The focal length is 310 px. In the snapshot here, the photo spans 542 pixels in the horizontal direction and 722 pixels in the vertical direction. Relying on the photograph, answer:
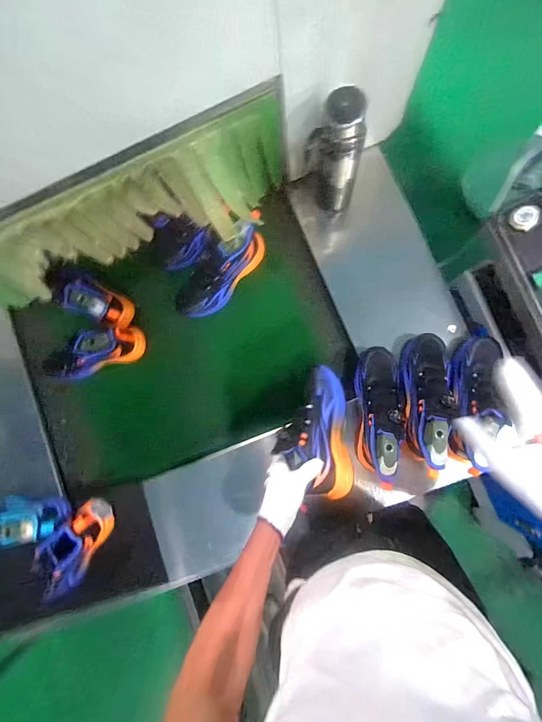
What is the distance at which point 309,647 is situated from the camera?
360mm

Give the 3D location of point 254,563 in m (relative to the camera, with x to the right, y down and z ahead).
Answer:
(-0.024, 0.294, 0.447)

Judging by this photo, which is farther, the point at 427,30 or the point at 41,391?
the point at 41,391

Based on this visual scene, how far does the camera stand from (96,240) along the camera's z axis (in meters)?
0.672

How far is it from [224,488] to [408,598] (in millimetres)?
434

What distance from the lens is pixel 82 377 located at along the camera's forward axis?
2.441 ft

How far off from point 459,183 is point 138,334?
1455mm

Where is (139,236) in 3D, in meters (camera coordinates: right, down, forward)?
(-0.306, -0.290, 0.718)

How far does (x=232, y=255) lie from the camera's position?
674mm

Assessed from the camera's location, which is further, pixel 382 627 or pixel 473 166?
pixel 473 166

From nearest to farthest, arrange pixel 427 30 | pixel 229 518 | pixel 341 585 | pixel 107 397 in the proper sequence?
1. pixel 341 585
2. pixel 427 30
3. pixel 229 518
4. pixel 107 397

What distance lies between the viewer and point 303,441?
554mm

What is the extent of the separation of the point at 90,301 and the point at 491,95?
5.219ft

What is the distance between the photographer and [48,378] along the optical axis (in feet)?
2.447

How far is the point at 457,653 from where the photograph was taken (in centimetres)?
32.5

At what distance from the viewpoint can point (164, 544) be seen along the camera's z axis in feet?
2.357

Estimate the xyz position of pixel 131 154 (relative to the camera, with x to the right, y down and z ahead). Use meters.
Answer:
(-0.248, -0.369, 0.548)

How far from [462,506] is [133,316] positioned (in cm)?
134.9

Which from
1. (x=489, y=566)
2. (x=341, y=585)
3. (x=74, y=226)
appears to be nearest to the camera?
(x=341, y=585)

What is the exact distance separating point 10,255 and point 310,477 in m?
0.750

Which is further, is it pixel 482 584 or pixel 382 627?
pixel 482 584

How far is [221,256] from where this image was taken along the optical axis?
25.18 inches

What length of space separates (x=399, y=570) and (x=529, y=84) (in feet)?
5.301
